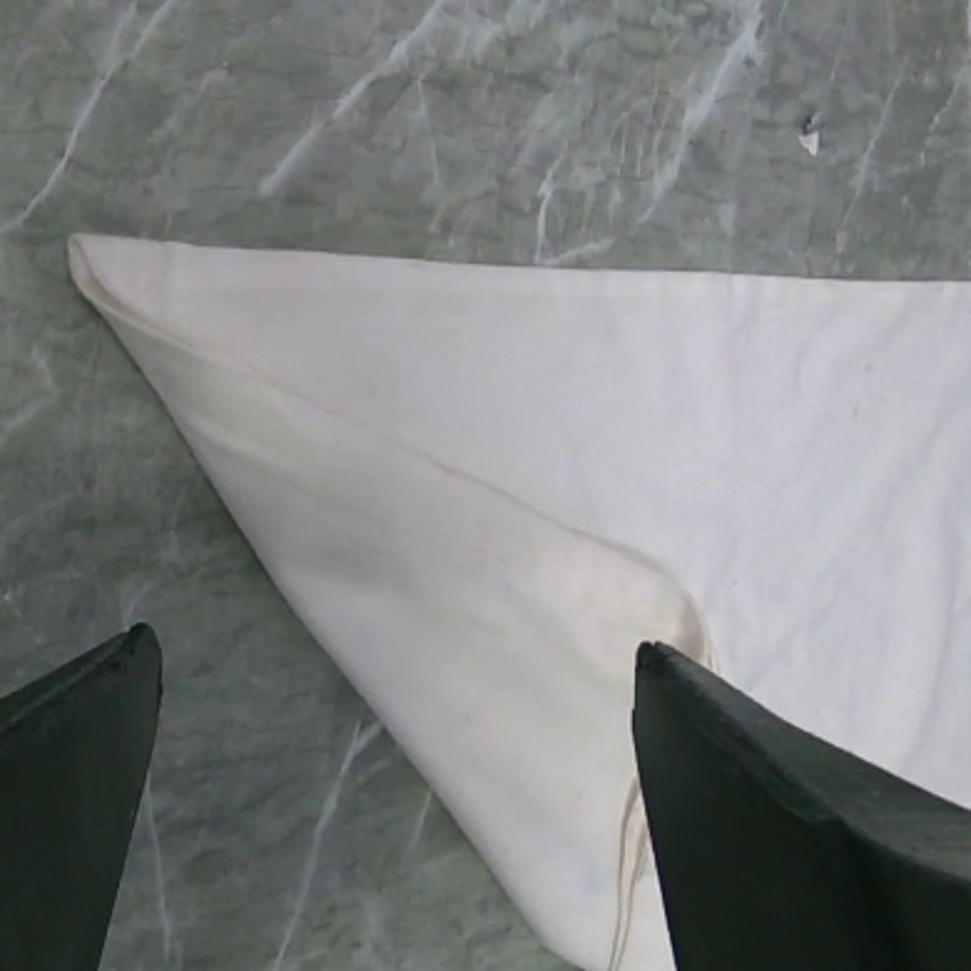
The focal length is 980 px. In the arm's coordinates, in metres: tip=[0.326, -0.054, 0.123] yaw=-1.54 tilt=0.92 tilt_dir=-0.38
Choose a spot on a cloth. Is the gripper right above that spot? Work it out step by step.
Cloth: at (924, 511)
Going straight down, the gripper lands at: (204, 587)
Error right in the picture ~ 0.276 m
Error up in the picture ~ 0.019 m
Picture right, in the arm's axes = (cos(yaw), sin(yaw)) = (cos(-1.54), sin(-1.54)) = (0.031, -1.000)
Picture up, in the arm's axes = (-sin(yaw), cos(yaw)) = (1.000, 0.031)
Move = error right * picture right + error up * picture up = 0.276 * (0.031, -1.000) + 0.019 * (1.000, 0.031) = (0.028, -0.275) m
Goal = tip + move = (0.326, -0.054) + (0.028, -0.275) = (0.354, -0.329) m
Length of the move = sqrt(0.028**2 + (-0.275)**2) = 0.276 m
Lined up (within 0.02 m)? 0.276 >= 0.02, so no
